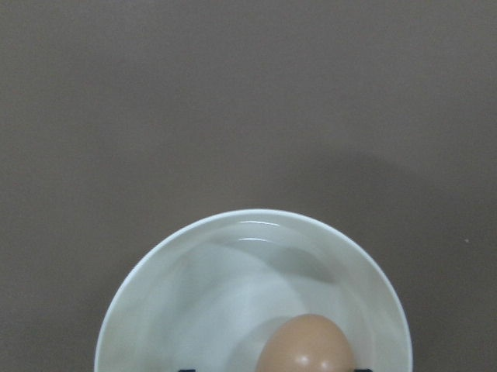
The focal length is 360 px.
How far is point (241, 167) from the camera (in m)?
0.186
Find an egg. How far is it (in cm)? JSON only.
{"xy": [304, 345], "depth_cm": 14.6}
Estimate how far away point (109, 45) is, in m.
0.183
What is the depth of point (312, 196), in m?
0.189
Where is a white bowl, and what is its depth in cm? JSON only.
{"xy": [155, 311], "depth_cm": 17.3}
